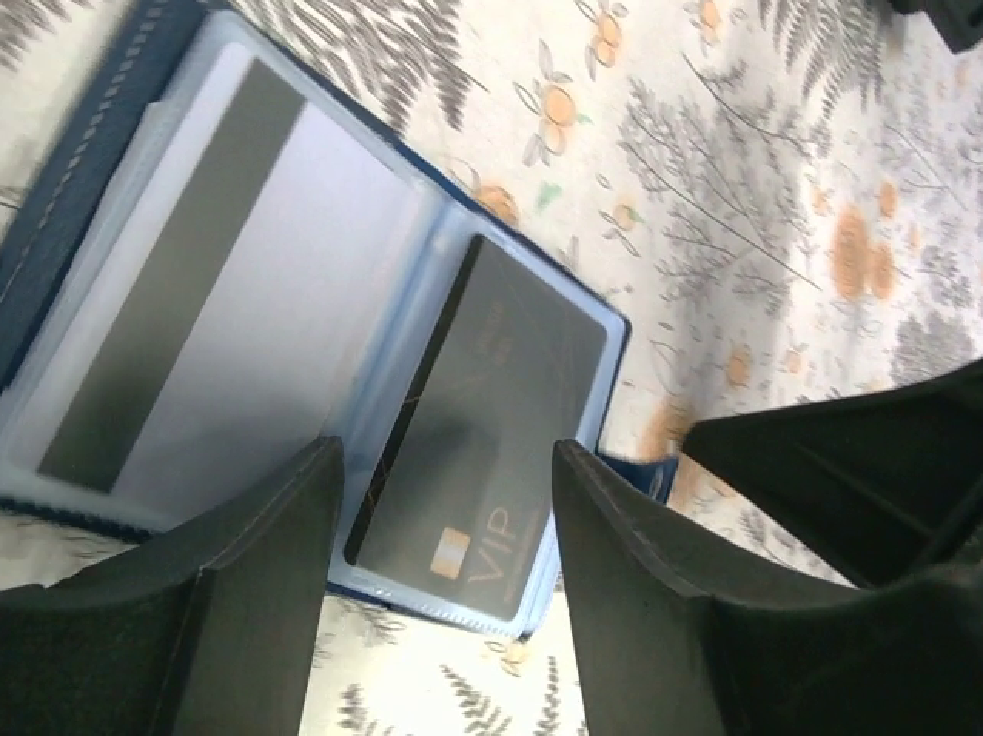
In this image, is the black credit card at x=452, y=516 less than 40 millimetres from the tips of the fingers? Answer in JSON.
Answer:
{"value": true}
